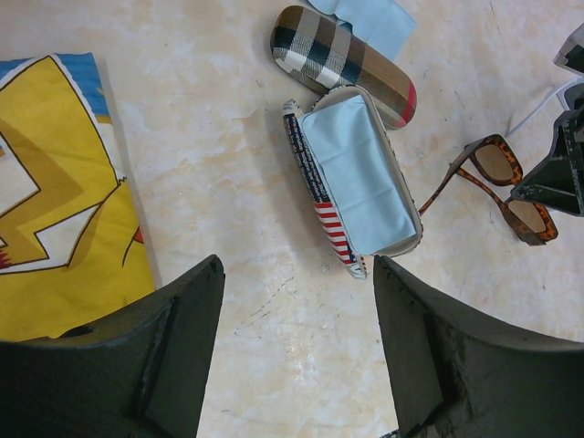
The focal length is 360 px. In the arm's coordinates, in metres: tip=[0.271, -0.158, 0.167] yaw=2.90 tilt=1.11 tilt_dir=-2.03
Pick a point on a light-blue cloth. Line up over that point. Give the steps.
Light-blue cloth: pixel (345, 145)
Where the gripper would land: (226, 277)
Offset right in the picture ≈ 0.099 m
Offset up in the picture ≈ 0.119 m
Picture right, in the arm's axes = (cos(yaw), sin(yaw)) = (cos(2.90), sin(2.90)) = (-0.971, 0.239)
Picture up, in the arm's axes = (-sin(yaw), cos(yaw)) = (-0.239, -0.971)
Move = offset right * picture right + offset up * picture up = 0.099 * (-0.971, 0.239) + 0.119 * (-0.239, -0.971) = (-0.125, -0.092) m
New position = tip + move = (0.271, -0.158) + (-0.125, -0.092) = (0.146, -0.250) m
Length of the move = sqrt((-0.125)^2 + (-0.092)^2) = 0.155 m
Lined up already (within 0.02 m)? 0.155 >= 0.02, so no
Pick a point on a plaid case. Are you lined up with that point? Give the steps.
Plaid case: pixel (319, 52)
Where the gripper would land: (226, 277)
Offset right in the picture ≈ 0.063 m
Offset up in the picture ≈ 0.190 m
Picture right, in the arm's axes = (cos(yaw), sin(yaw)) = (cos(2.90), sin(2.90)) = (-0.971, 0.239)
Picture up, in the arm's axes = (-sin(yaw), cos(yaw)) = (-0.239, -0.971)
Move = offset right * picture right + offset up * picture up = 0.063 * (-0.971, 0.239) + 0.190 * (-0.239, -0.971) = (-0.107, -0.169) m
New position = tip + move = (0.271, -0.158) + (-0.107, -0.169) = (0.164, -0.327) m
Length of the move = sqrt((-0.107)^2 + (-0.169)^2) = 0.200 m
Lined up (within 0.02 m)? 0.200 >= 0.02, so no
